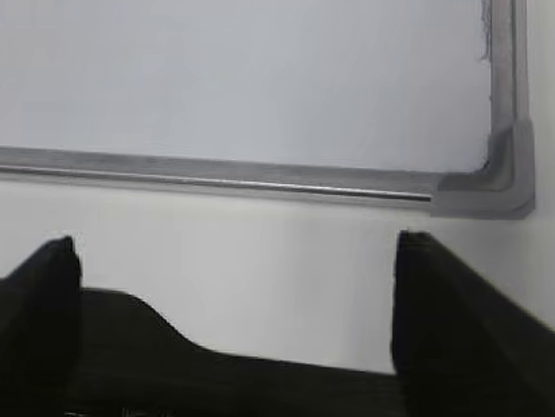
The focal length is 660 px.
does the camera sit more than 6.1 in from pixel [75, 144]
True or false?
True.

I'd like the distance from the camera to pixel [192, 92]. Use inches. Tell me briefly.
It's 14.4 in away.

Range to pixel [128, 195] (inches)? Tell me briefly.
About 14.1 in from the camera.

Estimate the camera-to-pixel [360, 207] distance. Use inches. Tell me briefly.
It's roughly 13.3 in from the lens.

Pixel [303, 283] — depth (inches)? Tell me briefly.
About 13.1 in.

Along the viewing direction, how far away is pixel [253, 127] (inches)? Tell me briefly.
Around 14.0 in.

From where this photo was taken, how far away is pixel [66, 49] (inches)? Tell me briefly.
15.2 in from the camera.

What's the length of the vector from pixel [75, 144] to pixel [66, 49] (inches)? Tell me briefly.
roughly 2.5 in

